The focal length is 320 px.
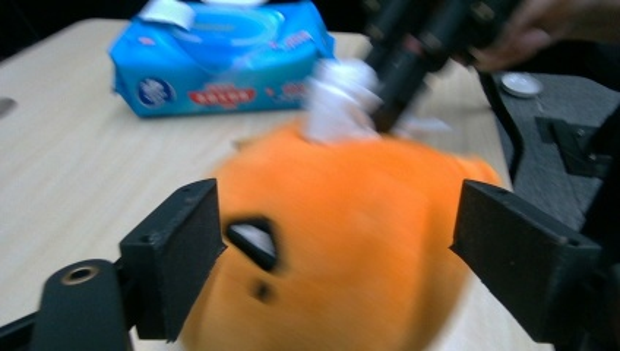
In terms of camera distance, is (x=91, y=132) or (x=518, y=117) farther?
(x=518, y=117)

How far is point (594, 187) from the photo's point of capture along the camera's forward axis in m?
1.064

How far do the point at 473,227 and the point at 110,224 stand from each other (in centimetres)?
24.0

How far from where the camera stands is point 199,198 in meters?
0.083

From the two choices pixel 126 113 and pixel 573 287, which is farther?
pixel 126 113

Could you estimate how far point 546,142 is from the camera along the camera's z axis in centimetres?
122.7

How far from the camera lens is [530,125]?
1305mm

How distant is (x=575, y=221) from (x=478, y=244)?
1201mm

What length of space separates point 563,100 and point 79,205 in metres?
1.787

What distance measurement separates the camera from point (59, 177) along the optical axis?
0.872 ft

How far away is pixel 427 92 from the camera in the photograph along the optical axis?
13.09 inches

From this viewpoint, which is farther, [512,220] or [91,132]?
[91,132]

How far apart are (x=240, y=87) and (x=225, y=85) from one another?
0.013m

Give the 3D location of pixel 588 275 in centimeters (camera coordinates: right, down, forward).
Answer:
(5.3, 1.9, 6.0)

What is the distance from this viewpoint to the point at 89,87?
1.204ft

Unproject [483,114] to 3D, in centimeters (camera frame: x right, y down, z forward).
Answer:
(16.7, -5.9, 30.5)

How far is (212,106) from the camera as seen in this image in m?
0.304
